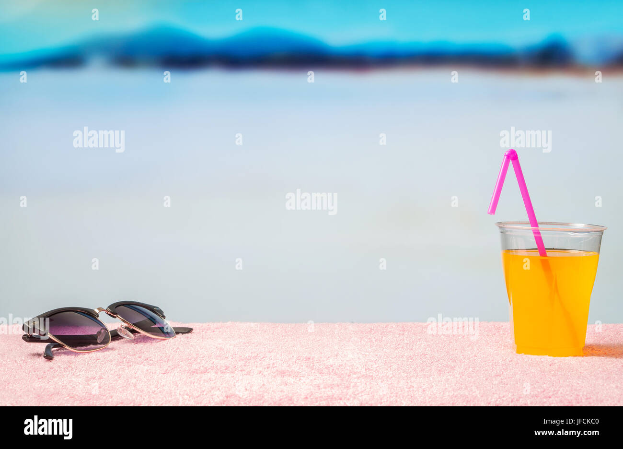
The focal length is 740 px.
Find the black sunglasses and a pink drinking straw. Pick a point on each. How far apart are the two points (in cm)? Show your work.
Black sunglasses: pixel (94, 330), depth ≈ 54.5 cm
Pink drinking straw: pixel (524, 194), depth ≈ 53.5 cm
Gap across the image ≈ 32.8 cm
Depth gap = 54.5 − 53.5 = 1.0 cm
Total distance = √(gap across the image² + depth gap²) = √(32.8² + 1.0²) = 32.8 cm
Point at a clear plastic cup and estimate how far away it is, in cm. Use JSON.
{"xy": [550, 285], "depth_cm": 52.8}
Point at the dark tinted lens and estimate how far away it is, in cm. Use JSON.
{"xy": [79, 330], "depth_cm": 54.1}
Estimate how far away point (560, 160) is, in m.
0.72
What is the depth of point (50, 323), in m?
0.54
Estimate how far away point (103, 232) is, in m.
0.74
